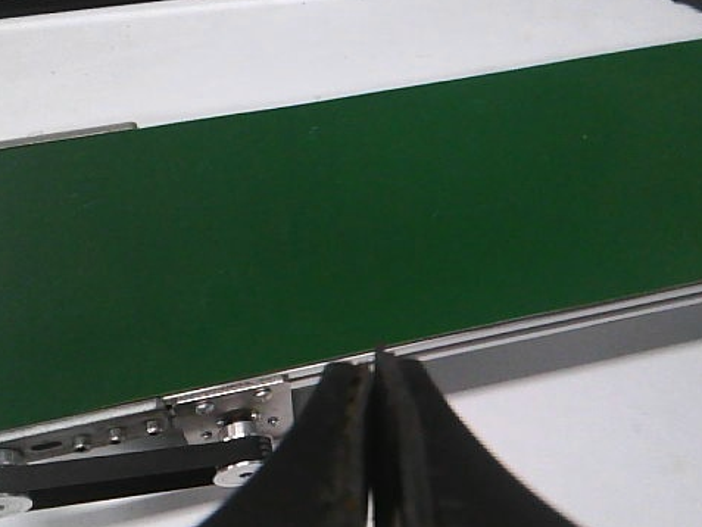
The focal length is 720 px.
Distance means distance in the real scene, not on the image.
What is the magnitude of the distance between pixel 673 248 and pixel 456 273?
10.5 centimetres

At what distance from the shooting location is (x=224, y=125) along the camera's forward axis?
0.377 m

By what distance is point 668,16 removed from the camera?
527 millimetres

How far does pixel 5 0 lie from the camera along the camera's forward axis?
0.520m

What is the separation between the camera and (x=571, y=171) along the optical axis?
364 millimetres

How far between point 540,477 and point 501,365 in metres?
0.060

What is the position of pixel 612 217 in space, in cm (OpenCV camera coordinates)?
(12.8, -2.3, 34.9)

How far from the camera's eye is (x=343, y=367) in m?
0.115

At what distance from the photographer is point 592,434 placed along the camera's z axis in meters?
0.366

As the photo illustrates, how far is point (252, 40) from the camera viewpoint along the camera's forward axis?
51.1 cm

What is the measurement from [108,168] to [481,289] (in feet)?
0.632

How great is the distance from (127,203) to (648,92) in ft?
0.925

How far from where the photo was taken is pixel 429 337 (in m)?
0.316

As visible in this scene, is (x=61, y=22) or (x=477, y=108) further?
(x=61, y=22)

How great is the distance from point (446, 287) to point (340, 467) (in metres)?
0.250

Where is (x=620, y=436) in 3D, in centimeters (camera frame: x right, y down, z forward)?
(13.6, 8.7, 36.5)

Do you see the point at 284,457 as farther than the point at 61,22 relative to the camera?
No

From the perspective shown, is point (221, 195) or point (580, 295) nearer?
point (580, 295)

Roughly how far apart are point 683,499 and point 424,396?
30.6 centimetres

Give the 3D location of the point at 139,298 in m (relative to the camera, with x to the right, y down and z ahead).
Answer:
(-0.094, 0.015, 0.324)

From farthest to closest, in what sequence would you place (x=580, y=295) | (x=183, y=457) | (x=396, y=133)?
1. (x=396, y=133)
2. (x=580, y=295)
3. (x=183, y=457)

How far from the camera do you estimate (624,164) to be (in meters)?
0.366

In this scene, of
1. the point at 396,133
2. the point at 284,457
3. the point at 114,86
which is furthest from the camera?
the point at 114,86
